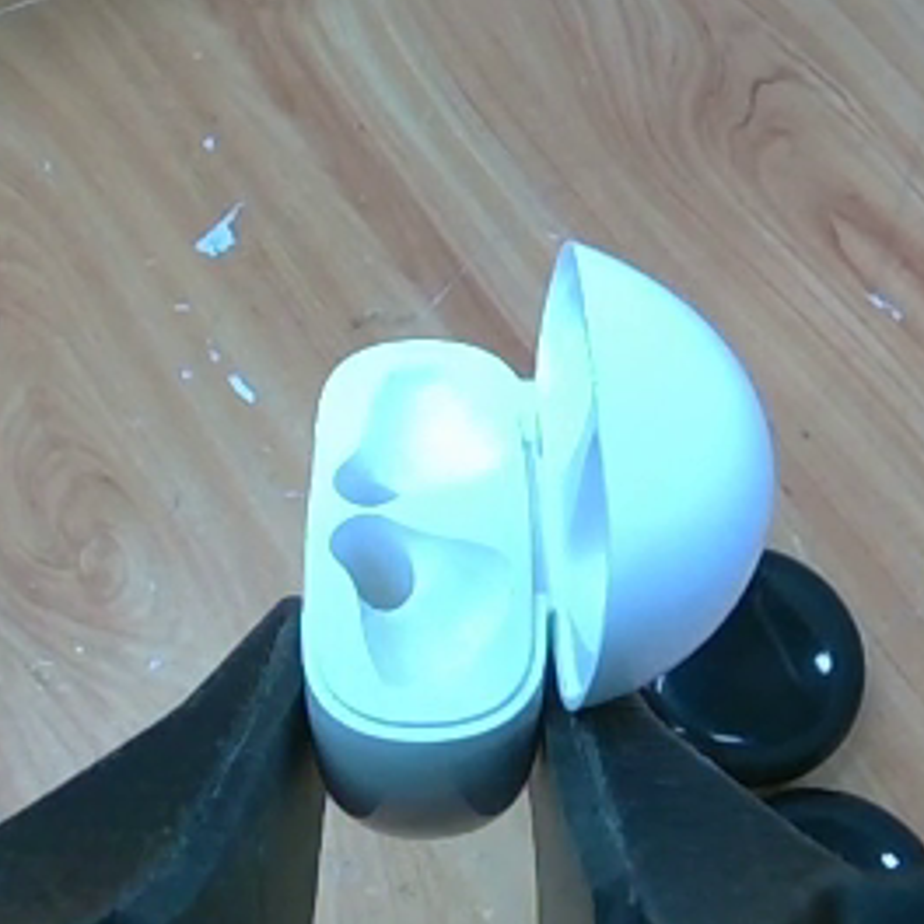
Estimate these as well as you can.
<question>From the viewpoint of someone looking out from the camera, is the black disc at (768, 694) on their right or left?</question>
<answer>right</answer>
<question>Where should a robot be, left or right of the black disc, to push it away from the side edge of the picture it's nearest?</question>
<answer>right</answer>
